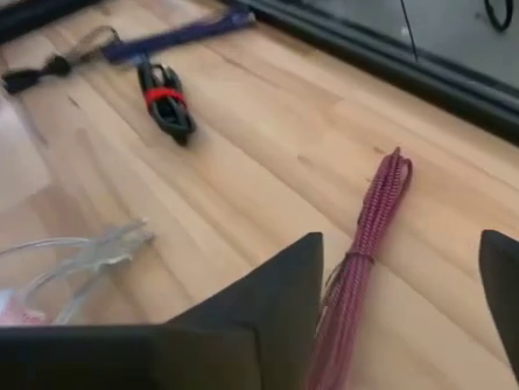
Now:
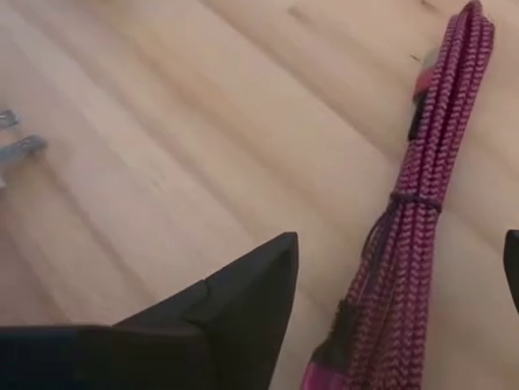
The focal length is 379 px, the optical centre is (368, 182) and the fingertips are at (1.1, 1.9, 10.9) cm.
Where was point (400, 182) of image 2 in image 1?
[352, 247]
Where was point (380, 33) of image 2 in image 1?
[349, 167]
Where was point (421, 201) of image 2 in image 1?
[361, 255]
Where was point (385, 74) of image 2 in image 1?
[351, 190]
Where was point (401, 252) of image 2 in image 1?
[348, 283]
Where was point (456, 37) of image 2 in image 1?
[385, 166]
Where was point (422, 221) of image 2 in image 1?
[361, 266]
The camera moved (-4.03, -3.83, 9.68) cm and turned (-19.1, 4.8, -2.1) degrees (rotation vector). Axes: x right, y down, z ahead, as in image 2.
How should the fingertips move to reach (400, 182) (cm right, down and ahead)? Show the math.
Match in image 1: (352, 247)
Lens distortion: small
Corrected for the turn = (352, 247) rotated by (19.1, -4.8, 2.1) degrees = (320, 118)
Disparity in x = 320 - 400 = -80 px
Pixels from centre = 320 - 368 = -48 px
Depth = (focal length × move right - pixels from centre × move ahead) / disparity = (379 × (-4.03) - (-48) × 9.68) / (-80) = (-1527.37 - (-464.64)) / (-80) = -1062.73 / (-80) = 13.3 cm
Right of the camera = (x - centre x) × depth / focal length = (400 - 368) × 13.3 / 379 = 1.1 cm
Down from the camera = (y - centre y) × depth / focal length = (182 - 182) × 13.3 / 379 = 0.0 cm
From the fingertips = (right, down, depth) - fingertips = (1.1, 0.0, 13.3) - (1.1, 1.9, 10.9) = (0.0, -1.9, 2.4) cm
Between the fingers? no
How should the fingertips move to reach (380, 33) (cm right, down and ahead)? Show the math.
Match in image 1: (349, 167)
Lens distortion: small
Corrected for the turn = (349, 167) rotated by (19.1, -4.8, 2.1) degrees = (317, 32)
Disparity in x = 317 - 380 = -63 px
Pixels from centre = 317 - 368 = -51 px
Depth = (focal length × move right - pixels from centre × move ahead) / disparity = (379 × (-4.03) - (-51) × 9.68) / (-63) = (-1527.37 - (-493.68)) / (-63) = -1033.69 / (-63) = 16.4 cm
Right of the camera = (x - centre x) × depth / focal length = (380 - 368) × 16.4 / 379 = 0.5 cm
Down from the camera = (y - centre y) × depth / focal length = (33 - 182) × 16.4 / 379 = -6.4 cm
From the fingertips = (right, down, depth) - fingertips = (0.5, -6.4, 16.4) - (1.1, 1.9, 10.9) = (-0.6, -8.3, 5.5) cm
Between the fingers? no
